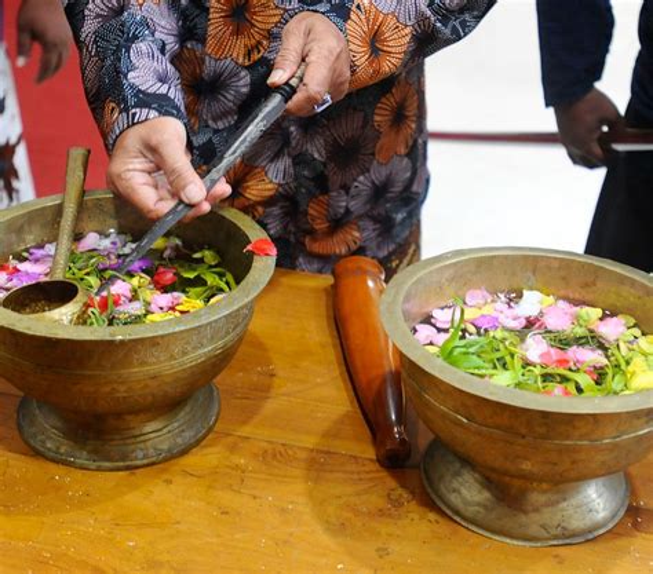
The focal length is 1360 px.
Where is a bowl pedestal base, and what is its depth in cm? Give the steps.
Pixel: (524, 501)
Opposite edges: (425, 485), (617, 518)
Span in pixels = √((617 − 425)² + (518 − 485)²) = 195 px
Actual span ≈ 17.0 cm
Distance = focal length × actual span ÷ span in pixels = 1360 × 17.0 ÷ 195 = 118.6 cm
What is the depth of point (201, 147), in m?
1.543
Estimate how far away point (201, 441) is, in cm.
128.1
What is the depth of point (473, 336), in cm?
121.1
